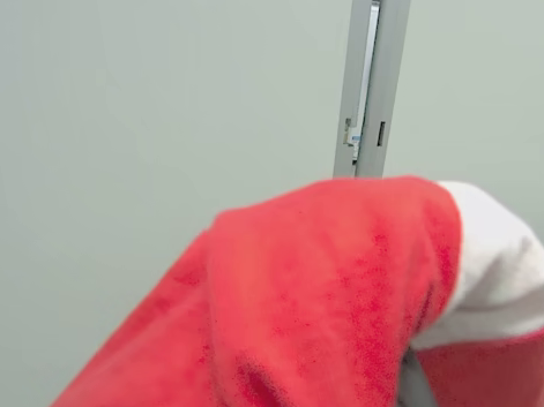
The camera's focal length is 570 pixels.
Quick one: depth of the red garment near (x=282, y=354)?
A: 0.033 m
B: 0.068 m
B: 0.068 m

Find the depth of the point at (x=166, y=133).
A: 3.816 m
B: 2.170 m
C: 1.234 m
D: 0.702 m
D: 0.702 m

Compared with the point at (x=20, y=206), is the point at (x=297, y=344) farther from the camera?
A: Yes
B: No
B: No

Depth of the point at (x=265, y=114) from the viewer?
A: 1.302 m
B: 0.746 m
C: 2.273 m
D: 3.969 m
B: 0.746 m

Find the real distance, not the image one, between the point at (x=20, y=206) and the red garment near (x=282, y=354).
A: 1.106 m
B: 0.653 m
B: 0.653 m

Straight-line distance, the point at (x=178, y=27) to the point at (x=233, y=40)?
A: 0.067 m
B: 0.144 m
A: 0.067 m

What's the camera's distance to the point at (x=178, y=27)?
A: 0.354 m
B: 0.676 m
B: 0.676 m

